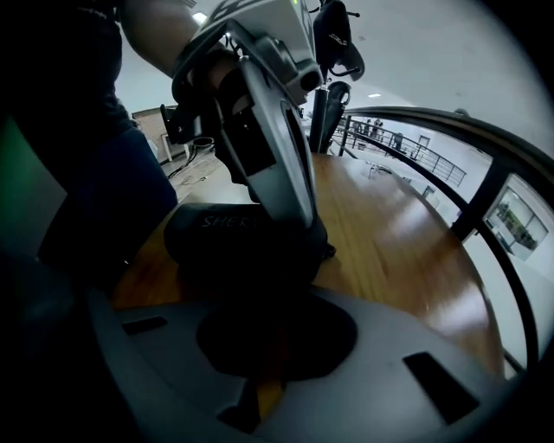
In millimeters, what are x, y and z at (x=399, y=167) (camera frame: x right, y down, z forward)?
(4294, -1781, 3628)

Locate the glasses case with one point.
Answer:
(228, 246)

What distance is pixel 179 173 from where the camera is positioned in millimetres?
2163

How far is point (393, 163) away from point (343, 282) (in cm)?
561.9

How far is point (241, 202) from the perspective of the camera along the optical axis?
0.691ft

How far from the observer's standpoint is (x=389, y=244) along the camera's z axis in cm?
15.3

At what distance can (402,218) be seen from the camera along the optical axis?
7.66 inches

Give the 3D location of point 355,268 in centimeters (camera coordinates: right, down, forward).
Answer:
(8.2, 5.9, 12.9)

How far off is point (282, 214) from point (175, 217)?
0.320ft

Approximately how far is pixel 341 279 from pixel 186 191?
215.1cm

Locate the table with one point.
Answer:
(407,252)

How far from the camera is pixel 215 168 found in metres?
2.30

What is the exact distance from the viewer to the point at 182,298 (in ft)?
0.31

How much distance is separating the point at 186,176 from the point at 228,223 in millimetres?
2674

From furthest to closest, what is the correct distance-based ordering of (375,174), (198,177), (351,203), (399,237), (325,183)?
(198,177) → (375,174) → (325,183) → (351,203) → (399,237)

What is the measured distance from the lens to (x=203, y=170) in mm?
2249

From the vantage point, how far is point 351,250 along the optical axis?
0.15 m

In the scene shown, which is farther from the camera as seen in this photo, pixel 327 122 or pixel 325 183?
pixel 327 122

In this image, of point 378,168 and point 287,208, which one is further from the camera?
point 378,168
